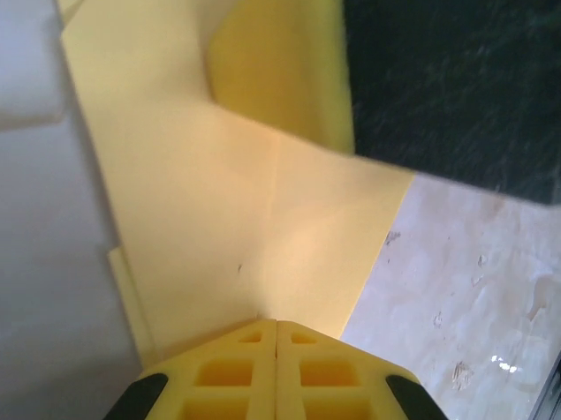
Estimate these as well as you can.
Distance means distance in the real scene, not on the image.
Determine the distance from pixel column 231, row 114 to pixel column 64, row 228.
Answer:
Around 4.4cm.
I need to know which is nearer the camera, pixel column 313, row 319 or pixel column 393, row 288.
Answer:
Pixel column 313, row 319.
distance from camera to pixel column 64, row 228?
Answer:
Around 6.4cm.
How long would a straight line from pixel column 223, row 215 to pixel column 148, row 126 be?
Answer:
Around 2.7cm.
